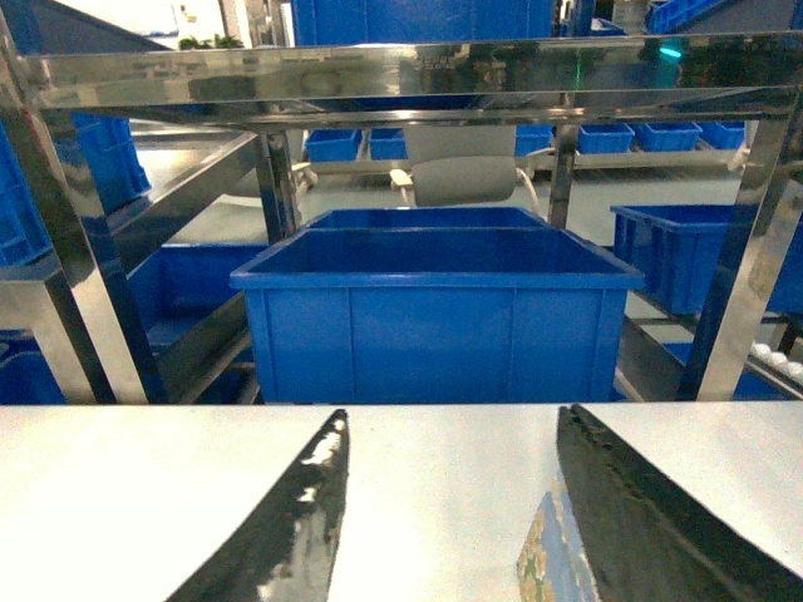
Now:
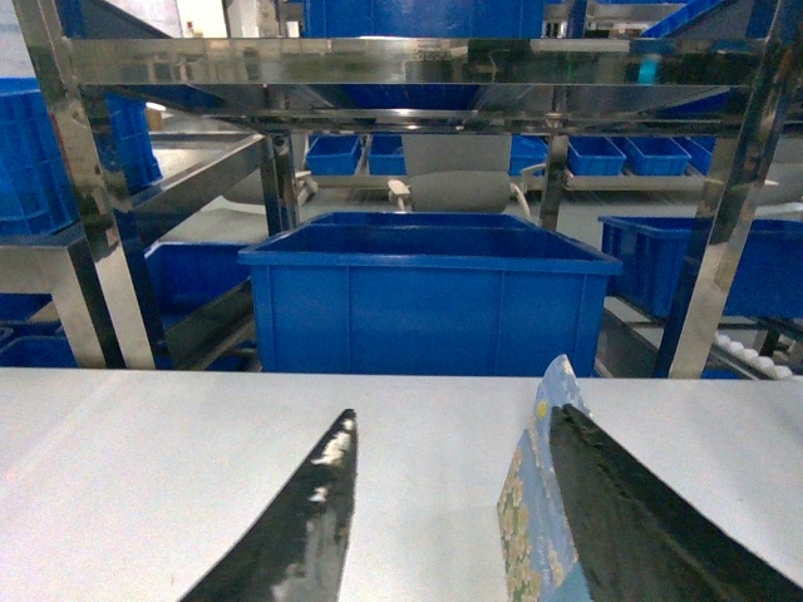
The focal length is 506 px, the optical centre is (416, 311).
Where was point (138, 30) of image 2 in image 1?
[113, 38]
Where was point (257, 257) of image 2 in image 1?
[251, 280]
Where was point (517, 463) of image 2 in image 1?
[539, 528]
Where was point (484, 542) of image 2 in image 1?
out of view
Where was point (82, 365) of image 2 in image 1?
[71, 401]
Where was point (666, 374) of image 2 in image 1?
[695, 396]
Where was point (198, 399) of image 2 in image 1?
[192, 438]
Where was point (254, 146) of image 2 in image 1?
[248, 145]
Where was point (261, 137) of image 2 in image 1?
[255, 135]
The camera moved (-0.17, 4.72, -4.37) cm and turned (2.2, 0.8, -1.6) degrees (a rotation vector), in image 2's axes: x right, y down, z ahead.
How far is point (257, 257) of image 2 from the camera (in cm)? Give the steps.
Match in image 1: (251, 280)
Lens distortion: small
Corrected for the turn = (251, 280) rotated by (-2.2, -0.8, 1.6) degrees = (244, 295)
Disparity in y = 295 − 257 = 38 px
Pixels from centre = 295 − 311 = -16 px
Depth = (focal length × move down − pixels from centre × move ahead) / disparity = (506 × 4.72 − (-16) × (-4.37)) / 38 = (2388.32 − 69.92) / 38 = 2318.4 / 38 = 61.0 cm
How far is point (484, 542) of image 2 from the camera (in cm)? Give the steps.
Match in image 1: out of view, so can't triangulate
Depth ≈ 38.6 cm
